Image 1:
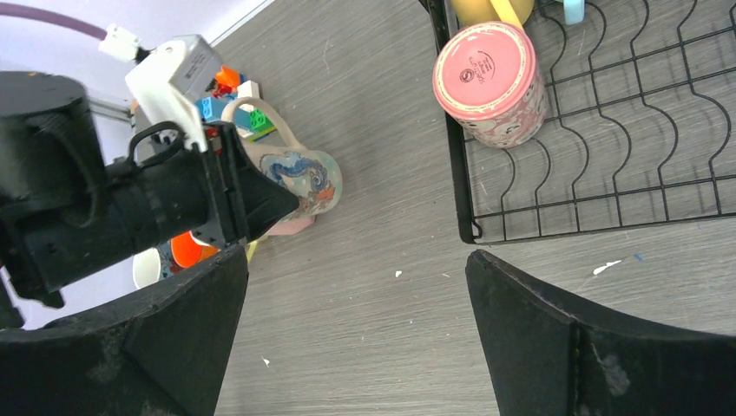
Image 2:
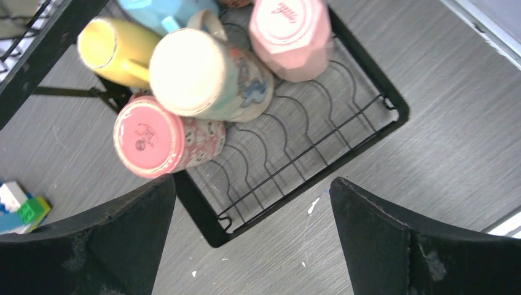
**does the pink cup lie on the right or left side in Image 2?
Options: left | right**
left

